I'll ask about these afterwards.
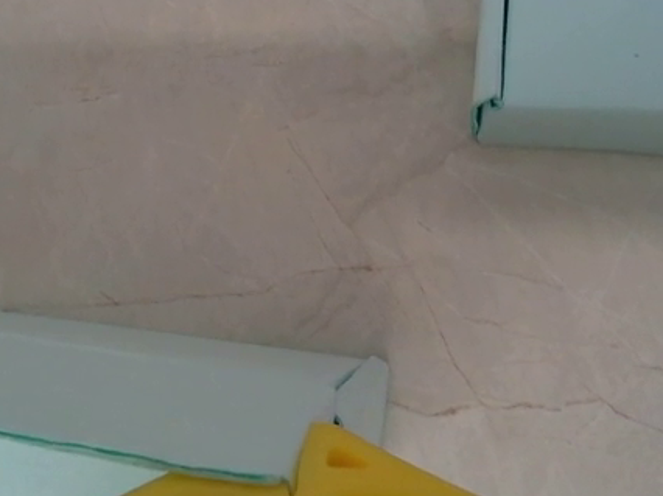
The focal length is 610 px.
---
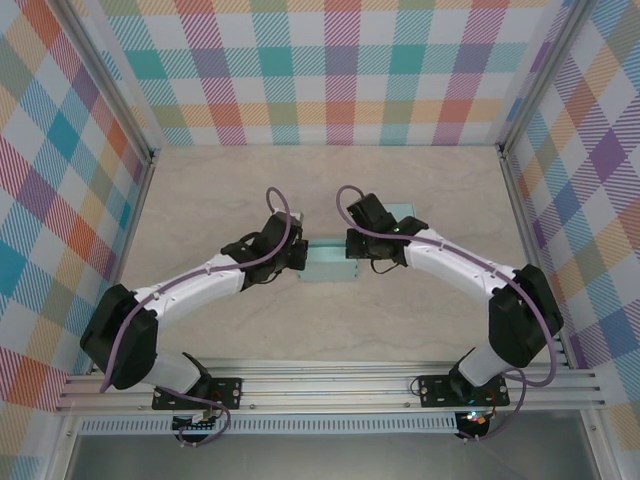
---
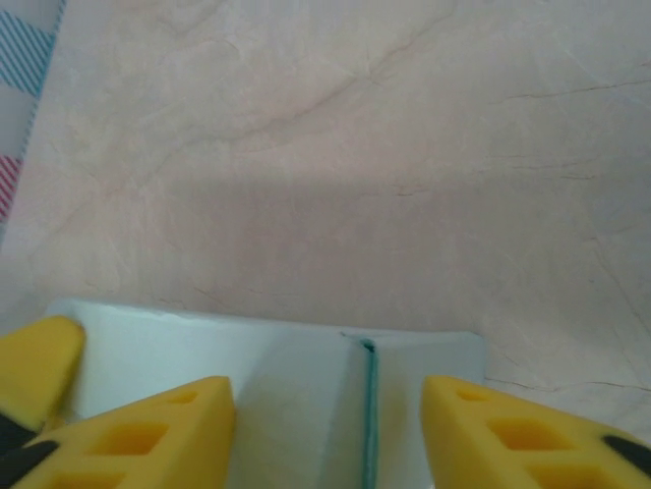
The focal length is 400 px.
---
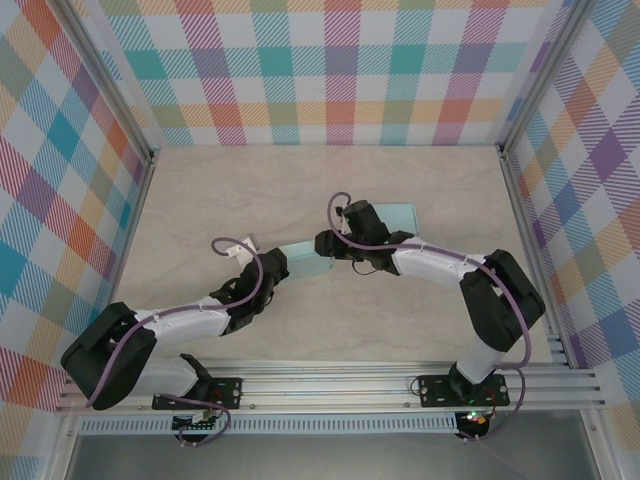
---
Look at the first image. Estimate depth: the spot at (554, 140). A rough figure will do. About 0.19m
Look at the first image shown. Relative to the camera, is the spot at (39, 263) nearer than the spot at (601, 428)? No
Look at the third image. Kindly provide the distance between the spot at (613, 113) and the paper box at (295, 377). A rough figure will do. About 0.16m
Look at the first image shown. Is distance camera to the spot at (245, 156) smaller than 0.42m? Yes
